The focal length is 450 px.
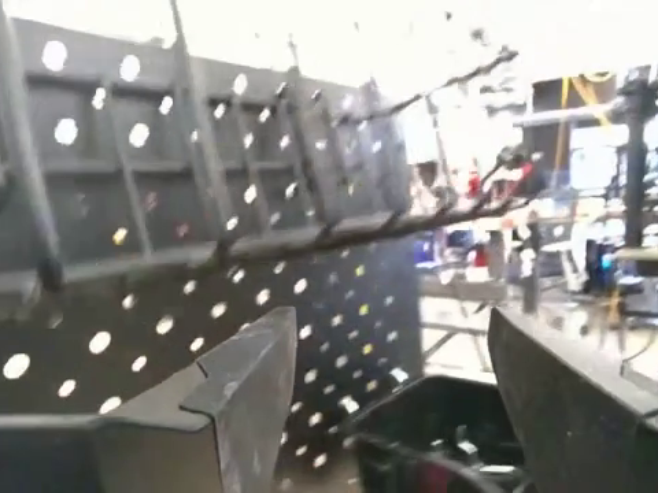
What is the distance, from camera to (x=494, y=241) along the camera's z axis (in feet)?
6.494

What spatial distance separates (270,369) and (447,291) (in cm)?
206.0

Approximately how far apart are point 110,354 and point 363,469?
0.159m

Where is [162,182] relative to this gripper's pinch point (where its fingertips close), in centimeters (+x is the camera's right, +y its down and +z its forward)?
(-8.3, -4.5, 7.1)

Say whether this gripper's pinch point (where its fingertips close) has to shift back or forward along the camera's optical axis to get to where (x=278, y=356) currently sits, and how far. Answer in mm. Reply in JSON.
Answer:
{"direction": "back", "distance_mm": 25}

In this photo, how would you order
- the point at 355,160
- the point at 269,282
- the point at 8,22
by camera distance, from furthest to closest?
the point at 355,160
the point at 269,282
the point at 8,22

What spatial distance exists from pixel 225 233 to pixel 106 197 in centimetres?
5.0

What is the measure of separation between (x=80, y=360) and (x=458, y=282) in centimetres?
197.2

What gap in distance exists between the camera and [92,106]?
0.522 feet

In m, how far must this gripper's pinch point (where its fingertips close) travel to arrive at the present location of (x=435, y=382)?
0.220

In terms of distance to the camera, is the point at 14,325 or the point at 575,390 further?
the point at 14,325

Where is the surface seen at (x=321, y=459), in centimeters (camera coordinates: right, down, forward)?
(-0.4, 12.4, 25.6)

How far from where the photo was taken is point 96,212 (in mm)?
162

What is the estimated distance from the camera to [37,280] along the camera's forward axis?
0.491 feet

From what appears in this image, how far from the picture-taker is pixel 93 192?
0.529ft

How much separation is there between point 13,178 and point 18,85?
0.028 meters

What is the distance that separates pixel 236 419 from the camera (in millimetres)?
64

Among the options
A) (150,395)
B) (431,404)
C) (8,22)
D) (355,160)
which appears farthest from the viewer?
(431,404)

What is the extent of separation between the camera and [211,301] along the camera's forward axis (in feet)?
0.678

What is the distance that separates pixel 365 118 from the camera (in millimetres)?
271

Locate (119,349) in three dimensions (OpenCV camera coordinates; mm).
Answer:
(-80, 40, 177)

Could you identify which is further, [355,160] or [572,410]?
[355,160]

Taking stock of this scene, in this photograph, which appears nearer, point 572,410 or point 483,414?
point 572,410

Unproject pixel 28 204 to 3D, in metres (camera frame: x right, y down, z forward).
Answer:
(-0.094, -0.013, 0.146)

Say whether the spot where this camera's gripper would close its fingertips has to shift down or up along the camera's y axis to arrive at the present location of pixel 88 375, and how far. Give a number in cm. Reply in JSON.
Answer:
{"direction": "down", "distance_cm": 2.8}

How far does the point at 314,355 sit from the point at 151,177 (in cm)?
13.2

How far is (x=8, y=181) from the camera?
14.3 cm
